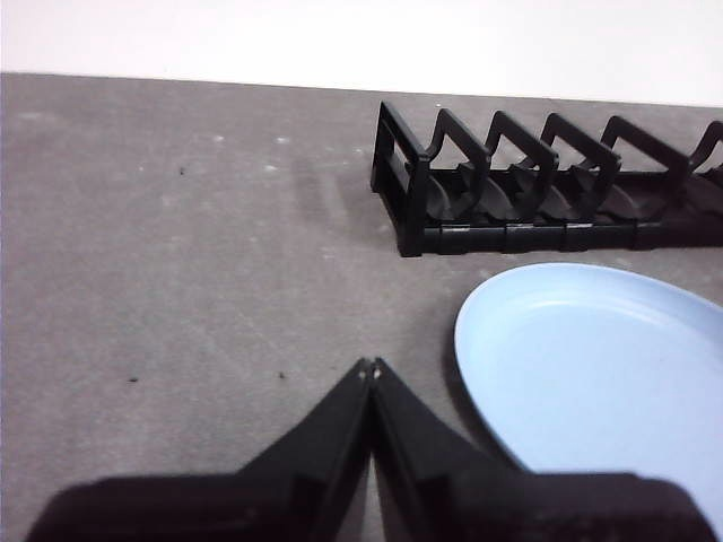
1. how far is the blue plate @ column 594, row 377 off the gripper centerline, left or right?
Roughly 127 mm right.
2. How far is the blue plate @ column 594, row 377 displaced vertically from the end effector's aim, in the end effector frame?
The blue plate @ column 594, row 377 is 87 mm down.
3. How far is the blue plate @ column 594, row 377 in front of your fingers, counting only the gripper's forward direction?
I'd say 138 mm.
